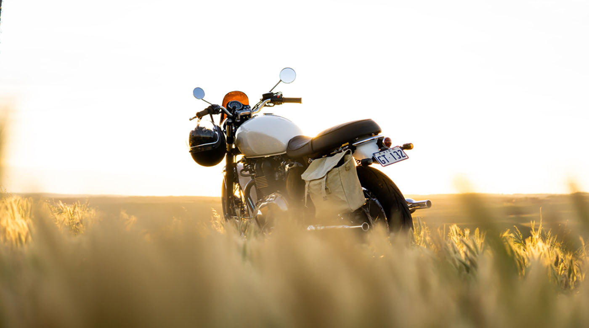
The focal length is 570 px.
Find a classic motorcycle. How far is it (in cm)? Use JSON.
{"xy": [289, 156], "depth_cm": 326.2}
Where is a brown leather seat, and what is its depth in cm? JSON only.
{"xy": [331, 138], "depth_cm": 293.6}
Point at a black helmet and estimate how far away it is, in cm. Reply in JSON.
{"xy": [207, 144], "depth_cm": 395.9}
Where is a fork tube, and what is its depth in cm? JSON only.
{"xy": [229, 161], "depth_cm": 408.3}
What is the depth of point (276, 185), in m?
3.562
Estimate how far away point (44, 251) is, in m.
1.109
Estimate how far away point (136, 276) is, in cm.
106.8
